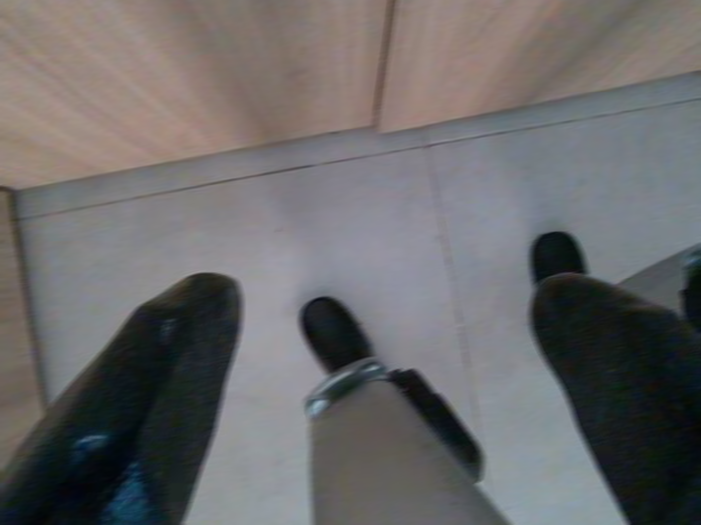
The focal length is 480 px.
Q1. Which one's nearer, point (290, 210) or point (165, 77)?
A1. Point (165, 77) is the nearer one.

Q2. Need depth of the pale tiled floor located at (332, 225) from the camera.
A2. It's about 0.655 m away.

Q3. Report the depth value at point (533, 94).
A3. It's 0.576 m away.

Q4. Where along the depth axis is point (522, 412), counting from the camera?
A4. It's 0.655 m away.

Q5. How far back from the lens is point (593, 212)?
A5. I'd estimate 0.656 m.

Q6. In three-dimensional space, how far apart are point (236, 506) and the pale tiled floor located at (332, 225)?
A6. It comes to 0.407 m.

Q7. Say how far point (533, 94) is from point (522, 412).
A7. Close to 0.423 m.

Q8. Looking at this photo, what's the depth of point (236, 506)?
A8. Roughly 0.648 m from the viewpoint.

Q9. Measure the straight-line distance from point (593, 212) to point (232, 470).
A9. Roughly 0.614 m.

